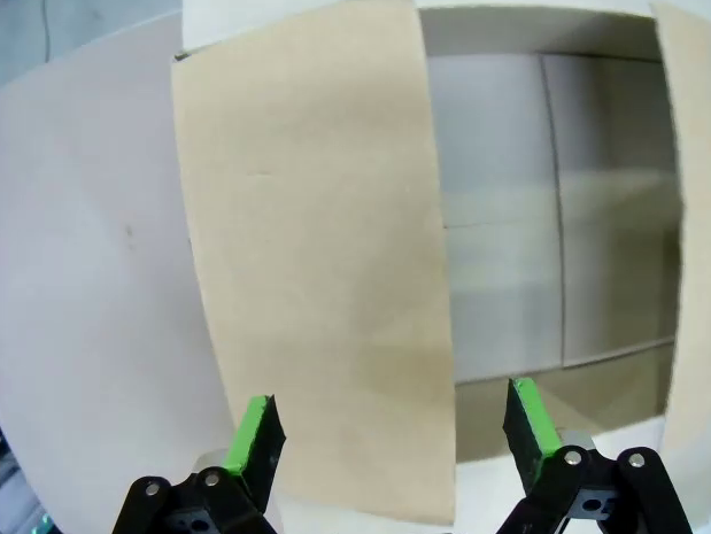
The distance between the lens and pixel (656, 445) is 21.9 cm.
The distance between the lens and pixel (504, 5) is 18.0 cm.
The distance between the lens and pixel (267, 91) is 16.8 cm.
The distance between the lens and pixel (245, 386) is 20.9 cm.
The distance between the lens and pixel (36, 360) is 34.3 cm.
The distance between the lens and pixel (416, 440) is 18.0 cm.
